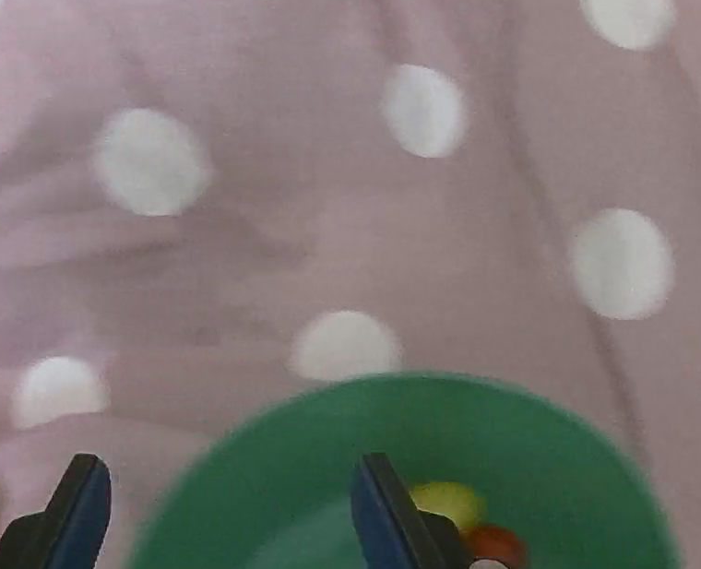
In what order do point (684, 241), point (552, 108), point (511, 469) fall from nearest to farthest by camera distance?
point (511, 469), point (684, 241), point (552, 108)

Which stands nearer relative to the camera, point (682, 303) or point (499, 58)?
point (682, 303)

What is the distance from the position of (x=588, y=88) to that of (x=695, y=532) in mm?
290

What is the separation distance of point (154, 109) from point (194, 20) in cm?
6.2

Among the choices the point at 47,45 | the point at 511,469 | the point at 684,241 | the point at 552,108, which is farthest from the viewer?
the point at 552,108

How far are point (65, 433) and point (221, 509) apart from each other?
14.6cm

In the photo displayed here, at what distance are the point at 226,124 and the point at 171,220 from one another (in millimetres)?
72

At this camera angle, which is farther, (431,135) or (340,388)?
(431,135)

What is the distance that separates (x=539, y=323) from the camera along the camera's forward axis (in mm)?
365

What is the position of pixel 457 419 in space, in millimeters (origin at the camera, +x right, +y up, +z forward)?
(51, -60, 254)

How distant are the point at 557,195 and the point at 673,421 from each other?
0.546 feet

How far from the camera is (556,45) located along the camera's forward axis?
14.40 inches

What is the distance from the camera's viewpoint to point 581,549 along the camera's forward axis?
221mm

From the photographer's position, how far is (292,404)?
0.797 feet

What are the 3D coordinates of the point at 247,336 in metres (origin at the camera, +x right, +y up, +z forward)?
(-0.071, -0.036, 0.390)

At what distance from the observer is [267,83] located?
34.6cm

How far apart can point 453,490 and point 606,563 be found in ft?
0.27

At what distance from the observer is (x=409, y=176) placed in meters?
0.41

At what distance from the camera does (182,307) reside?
37.6 cm

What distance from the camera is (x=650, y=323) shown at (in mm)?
327

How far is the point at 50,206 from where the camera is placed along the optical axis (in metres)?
0.32

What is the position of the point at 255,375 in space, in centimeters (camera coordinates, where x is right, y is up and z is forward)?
(-6.4, -6.2, 37.6)

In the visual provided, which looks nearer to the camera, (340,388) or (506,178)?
(340,388)
